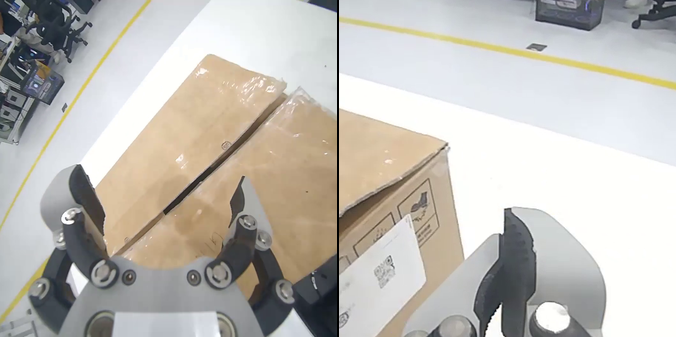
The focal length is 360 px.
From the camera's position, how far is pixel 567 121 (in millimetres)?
1860

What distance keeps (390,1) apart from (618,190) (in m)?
3.617

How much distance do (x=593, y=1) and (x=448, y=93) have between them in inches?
57.83

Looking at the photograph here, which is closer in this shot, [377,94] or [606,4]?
[377,94]

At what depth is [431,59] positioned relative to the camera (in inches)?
96.96

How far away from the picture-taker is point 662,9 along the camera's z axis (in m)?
2.947

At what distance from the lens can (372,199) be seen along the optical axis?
0.212 meters

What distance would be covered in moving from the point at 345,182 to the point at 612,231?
301mm

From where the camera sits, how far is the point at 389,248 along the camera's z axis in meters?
0.223

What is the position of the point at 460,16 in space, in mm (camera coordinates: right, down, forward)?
(-401, -1241, 3178)

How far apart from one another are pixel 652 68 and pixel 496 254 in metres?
2.529

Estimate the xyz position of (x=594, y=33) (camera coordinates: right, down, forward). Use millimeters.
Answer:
(638, -995, 2840)

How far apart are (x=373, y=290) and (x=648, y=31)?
3.133 meters

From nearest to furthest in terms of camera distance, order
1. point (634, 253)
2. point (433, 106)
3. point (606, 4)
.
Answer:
point (634, 253) < point (433, 106) < point (606, 4)

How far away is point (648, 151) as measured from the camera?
165.6 centimetres

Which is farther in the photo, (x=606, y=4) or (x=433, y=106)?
(x=606, y=4)

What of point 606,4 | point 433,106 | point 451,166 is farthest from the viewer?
point 606,4

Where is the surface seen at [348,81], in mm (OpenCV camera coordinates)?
(-318, -168, 738)

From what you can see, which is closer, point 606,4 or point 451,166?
point 451,166

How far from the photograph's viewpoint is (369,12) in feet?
10.734

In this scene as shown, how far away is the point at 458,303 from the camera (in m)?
0.092

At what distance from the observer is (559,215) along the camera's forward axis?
42.9cm

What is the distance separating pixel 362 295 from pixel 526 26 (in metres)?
2.982
